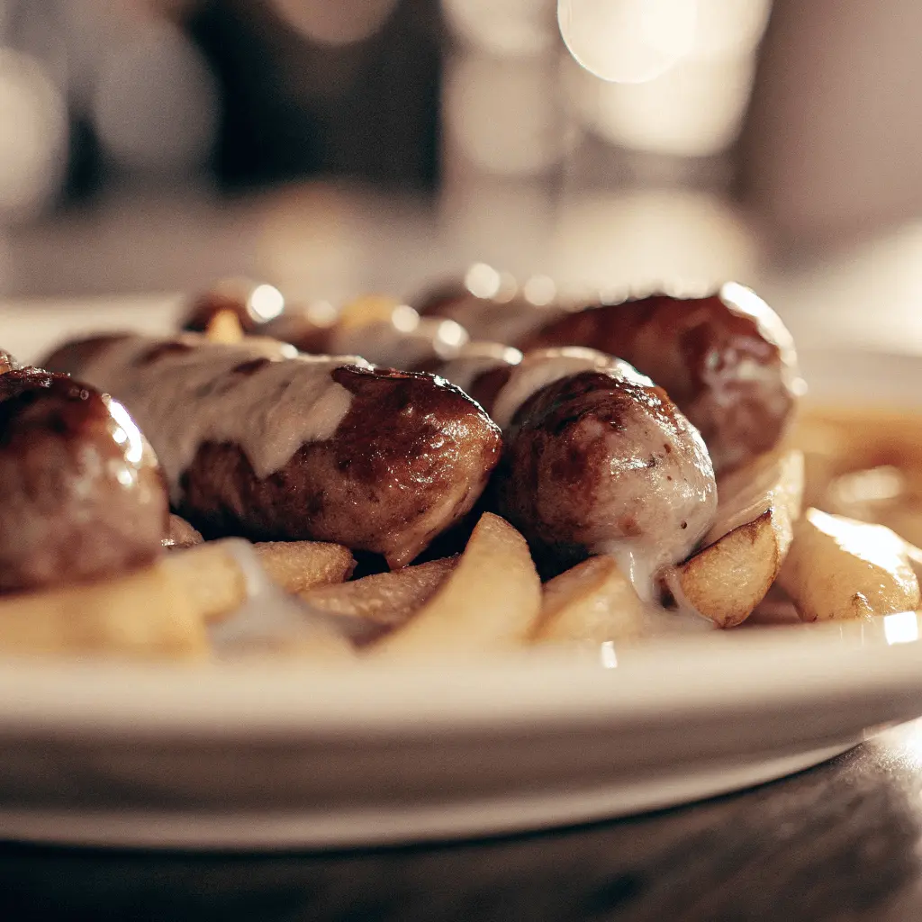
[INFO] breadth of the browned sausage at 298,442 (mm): 33
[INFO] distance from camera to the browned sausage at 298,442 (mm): 294
